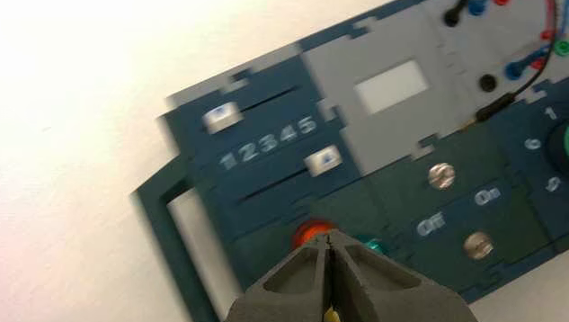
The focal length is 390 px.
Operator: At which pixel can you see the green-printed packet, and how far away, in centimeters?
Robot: I can't answer that: there isn't a green-printed packet in the photo.
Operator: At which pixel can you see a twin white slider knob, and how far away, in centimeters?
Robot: x=219, y=116, 26.3 cm
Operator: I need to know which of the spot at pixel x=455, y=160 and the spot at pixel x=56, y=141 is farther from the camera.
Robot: The spot at pixel x=56, y=141.
